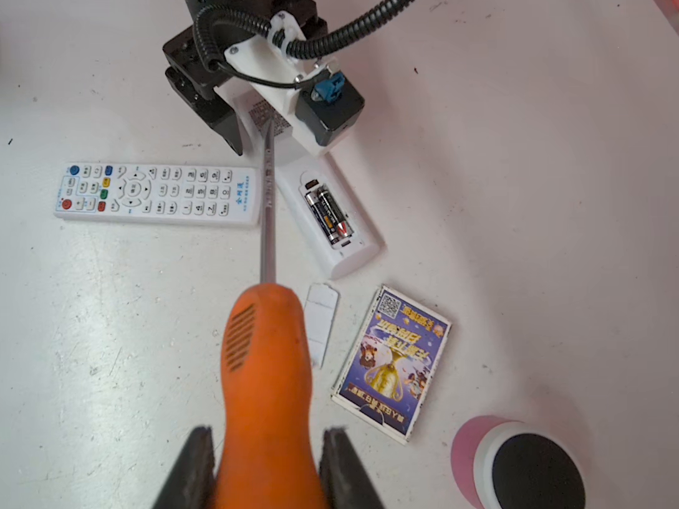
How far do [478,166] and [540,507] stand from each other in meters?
0.241

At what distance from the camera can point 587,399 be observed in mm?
364

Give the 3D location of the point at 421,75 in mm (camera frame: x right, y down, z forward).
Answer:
(76, -165, 414)

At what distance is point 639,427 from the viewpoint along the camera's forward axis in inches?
14.35

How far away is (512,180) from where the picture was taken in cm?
39.8

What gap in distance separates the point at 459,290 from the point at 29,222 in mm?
378

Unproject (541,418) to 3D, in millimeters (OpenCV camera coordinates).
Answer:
(145, 111, 356)

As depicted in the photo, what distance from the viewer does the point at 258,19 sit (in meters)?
0.237

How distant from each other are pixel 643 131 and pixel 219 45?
1.272 feet

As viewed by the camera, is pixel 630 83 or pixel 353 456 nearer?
pixel 353 456

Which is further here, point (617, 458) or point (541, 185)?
point (541, 185)

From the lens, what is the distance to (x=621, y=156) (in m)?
0.417

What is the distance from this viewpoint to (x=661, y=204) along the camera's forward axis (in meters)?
0.410

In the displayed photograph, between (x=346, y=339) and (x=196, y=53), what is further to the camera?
(x=346, y=339)

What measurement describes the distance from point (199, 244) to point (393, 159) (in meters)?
0.188

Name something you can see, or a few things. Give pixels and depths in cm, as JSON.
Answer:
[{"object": "cover", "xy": [321, 322], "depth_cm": 34.8}, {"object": "screwdriver", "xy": [260, 355], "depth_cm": 8.9}]

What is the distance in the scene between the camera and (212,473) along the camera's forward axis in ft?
0.277

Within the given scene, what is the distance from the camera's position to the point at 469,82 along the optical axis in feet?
1.370
